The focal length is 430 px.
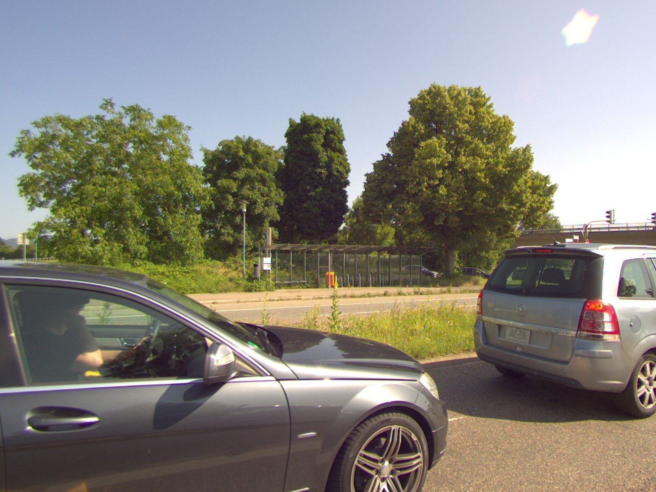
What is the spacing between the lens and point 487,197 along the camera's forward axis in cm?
2726

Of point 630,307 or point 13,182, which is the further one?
point 13,182

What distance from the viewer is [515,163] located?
27.1 meters

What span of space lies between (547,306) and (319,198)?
2938 cm

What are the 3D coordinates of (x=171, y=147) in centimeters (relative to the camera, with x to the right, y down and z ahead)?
(-874, -526, 2463)

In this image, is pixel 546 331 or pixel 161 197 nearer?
pixel 546 331

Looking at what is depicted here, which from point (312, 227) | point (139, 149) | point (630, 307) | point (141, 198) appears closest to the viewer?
point (630, 307)

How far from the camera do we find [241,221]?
101 ft

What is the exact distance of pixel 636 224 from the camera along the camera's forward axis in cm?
6207

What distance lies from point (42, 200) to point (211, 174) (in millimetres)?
9968

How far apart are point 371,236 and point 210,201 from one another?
737 inches

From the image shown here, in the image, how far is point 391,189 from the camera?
32308 millimetres

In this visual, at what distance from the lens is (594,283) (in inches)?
151

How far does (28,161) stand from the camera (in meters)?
26.1

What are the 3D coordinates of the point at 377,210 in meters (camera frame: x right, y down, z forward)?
(3.68, -2.50, 31.39)

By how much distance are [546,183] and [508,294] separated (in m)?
28.8

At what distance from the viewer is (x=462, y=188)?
28.9 m

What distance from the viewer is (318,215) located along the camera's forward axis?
33.3 m

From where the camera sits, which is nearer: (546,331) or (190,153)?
(546,331)

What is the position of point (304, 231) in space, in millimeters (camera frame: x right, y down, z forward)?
(-1775, -1100, 34319)

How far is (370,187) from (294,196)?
6.22 m

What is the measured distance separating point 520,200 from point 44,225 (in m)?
27.8

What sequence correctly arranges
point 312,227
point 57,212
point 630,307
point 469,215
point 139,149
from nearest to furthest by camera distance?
1. point 630,307
2. point 57,212
3. point 139,149
4. point 469,215
5. point 312,227
